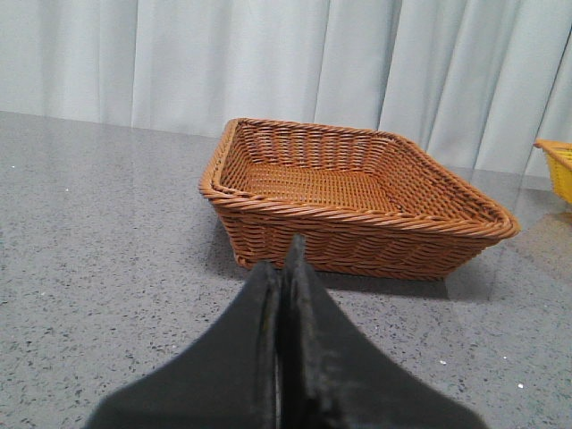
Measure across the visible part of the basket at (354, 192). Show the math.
Physical size ≈ 23.9 cm
Opposite edges: (199, 189), (510, 214)
Size in pixels = √((510 - 199)² + (214 - 189)²) = 312 px
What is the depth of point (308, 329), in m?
0.082
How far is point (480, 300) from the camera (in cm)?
34.4
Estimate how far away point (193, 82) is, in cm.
75.1
